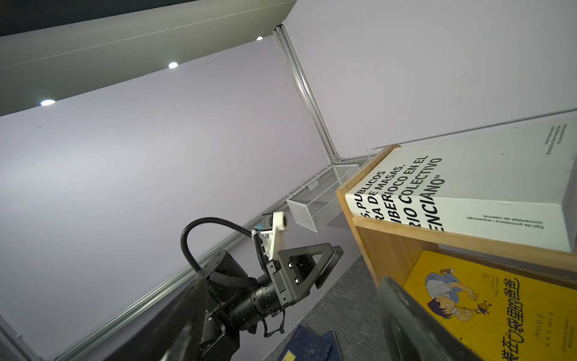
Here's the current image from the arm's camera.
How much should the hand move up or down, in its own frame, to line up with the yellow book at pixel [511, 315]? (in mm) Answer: 210 millimeters down
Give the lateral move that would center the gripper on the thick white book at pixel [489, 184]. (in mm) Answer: 194 millimeters to the right
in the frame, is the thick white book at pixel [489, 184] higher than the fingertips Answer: yes
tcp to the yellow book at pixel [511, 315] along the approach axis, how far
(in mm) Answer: approx. 107 millimeters
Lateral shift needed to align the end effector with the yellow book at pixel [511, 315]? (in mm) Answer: 315 millimeters to the right
